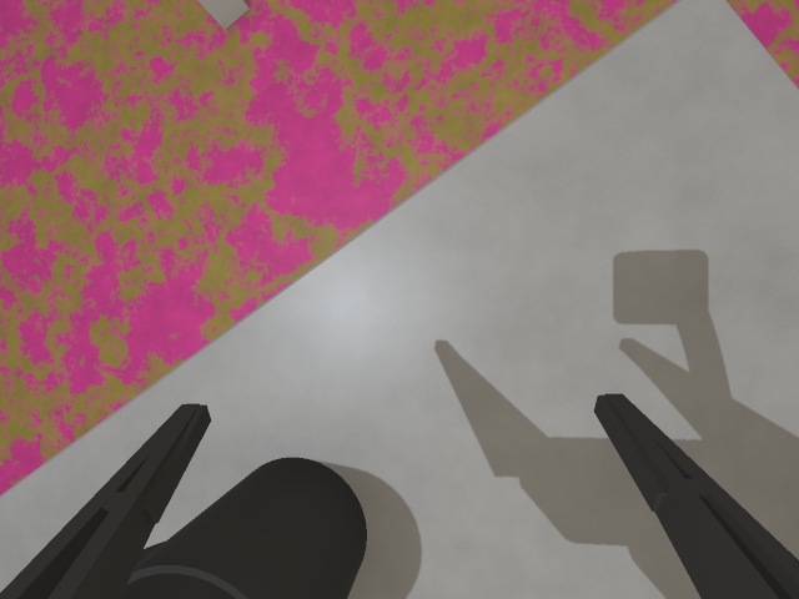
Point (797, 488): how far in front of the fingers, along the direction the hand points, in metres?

0.068 metres.

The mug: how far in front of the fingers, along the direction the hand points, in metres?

0.033 metres.

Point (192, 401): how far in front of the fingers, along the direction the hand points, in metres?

0.133 metres.

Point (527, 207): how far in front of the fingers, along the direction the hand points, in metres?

0.157 metres.

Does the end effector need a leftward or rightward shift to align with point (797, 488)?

Right.

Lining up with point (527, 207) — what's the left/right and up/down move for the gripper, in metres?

Right: 0.072 metres and up: 0.003 metres.

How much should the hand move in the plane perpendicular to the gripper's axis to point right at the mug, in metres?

Left: 0.057 metres and down: 0.102 metres.

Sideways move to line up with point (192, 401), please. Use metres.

Left: 0.130 metres.

